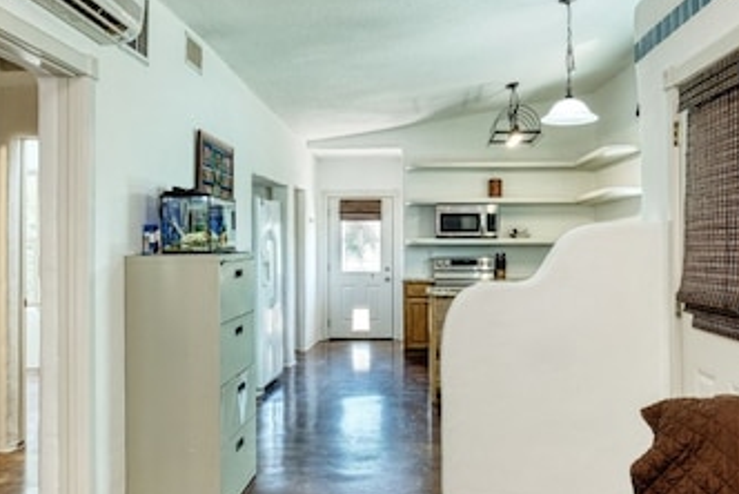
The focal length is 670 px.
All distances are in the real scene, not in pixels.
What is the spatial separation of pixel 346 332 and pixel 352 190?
1883 millimetres

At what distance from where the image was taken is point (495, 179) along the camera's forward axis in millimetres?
7850

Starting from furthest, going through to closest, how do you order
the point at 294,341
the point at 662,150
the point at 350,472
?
the point at 294,341
the point at 350,472
the point at 662,150

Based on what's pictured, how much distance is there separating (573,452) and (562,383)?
0.34 m

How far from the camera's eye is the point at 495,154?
25.8 feet

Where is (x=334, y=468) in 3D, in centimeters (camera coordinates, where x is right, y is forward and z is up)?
(-19, 390, -127)

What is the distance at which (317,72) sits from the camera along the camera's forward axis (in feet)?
16.4

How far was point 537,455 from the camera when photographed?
321cm

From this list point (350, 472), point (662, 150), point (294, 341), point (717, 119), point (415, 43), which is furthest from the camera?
point (294, 341)

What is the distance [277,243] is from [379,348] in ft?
7.48

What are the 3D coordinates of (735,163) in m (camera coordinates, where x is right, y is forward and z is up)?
(1.28, 2.27, 0.29)

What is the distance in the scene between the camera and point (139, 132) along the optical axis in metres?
3.18

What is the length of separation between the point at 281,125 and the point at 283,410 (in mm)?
2867

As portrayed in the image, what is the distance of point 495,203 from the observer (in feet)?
25.2

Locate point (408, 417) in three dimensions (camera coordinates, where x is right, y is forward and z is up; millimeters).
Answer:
(297, 4954, -1252)

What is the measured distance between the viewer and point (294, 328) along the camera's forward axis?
24.8 feet

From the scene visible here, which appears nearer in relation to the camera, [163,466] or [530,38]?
[163,466]

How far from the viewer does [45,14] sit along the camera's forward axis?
245 cm

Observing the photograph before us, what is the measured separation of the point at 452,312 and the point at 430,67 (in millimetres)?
2674

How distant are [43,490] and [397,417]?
2.68 m

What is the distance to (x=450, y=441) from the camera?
324 centimetres

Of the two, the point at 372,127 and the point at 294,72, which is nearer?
the point at 294,72

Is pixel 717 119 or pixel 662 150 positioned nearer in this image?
pixel 717 119
